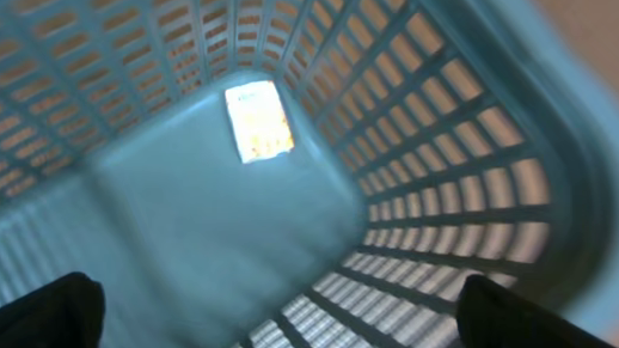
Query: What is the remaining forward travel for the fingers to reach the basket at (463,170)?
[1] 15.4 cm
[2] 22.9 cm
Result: [1] 15.4 cm
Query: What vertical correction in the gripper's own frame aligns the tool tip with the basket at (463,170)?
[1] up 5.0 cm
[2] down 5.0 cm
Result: [2] down 5.0 cm
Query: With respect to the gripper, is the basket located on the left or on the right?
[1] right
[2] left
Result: [1] right
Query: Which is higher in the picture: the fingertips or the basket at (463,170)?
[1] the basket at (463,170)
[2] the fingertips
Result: [1] the basket at (463,170)
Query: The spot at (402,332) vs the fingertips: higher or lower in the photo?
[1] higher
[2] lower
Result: [2] lower
